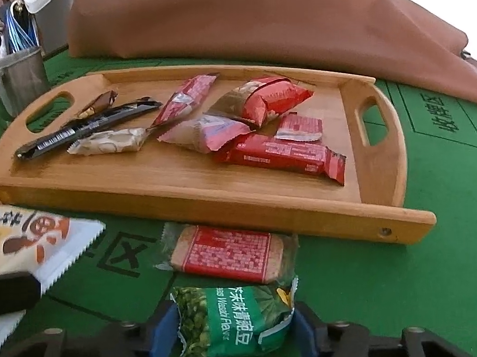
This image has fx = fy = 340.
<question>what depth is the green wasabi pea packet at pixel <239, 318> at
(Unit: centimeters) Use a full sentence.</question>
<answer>In camera coordinates, the green wasabi pea packet at pixel <239, 318> has a depth of 13.1cm.</answer>
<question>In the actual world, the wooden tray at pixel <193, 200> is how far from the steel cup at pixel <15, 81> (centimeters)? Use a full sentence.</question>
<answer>Taking depth into account, the wooden tray at pixel <193, 200> and the steel cup at pixel <15, 81> are 32.0cm apart.</answer>
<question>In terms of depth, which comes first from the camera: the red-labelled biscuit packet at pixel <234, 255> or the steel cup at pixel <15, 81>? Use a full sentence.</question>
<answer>When the red-labelled biscuit packet at pixel <234, 255> and the steel cup at pixel <15, 81> are compared by distance to the camera, the closer is the red-labelled biscuit packet.</answer>
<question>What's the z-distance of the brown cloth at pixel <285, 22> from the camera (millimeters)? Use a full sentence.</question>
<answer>The brown cloth at pixel <285, 22> is at a depth of 472mm.</answer>
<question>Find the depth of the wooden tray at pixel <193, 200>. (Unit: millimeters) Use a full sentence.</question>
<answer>The wooden tray at pixel <193, 200> has a depth from the camera of 203mm.</answer>
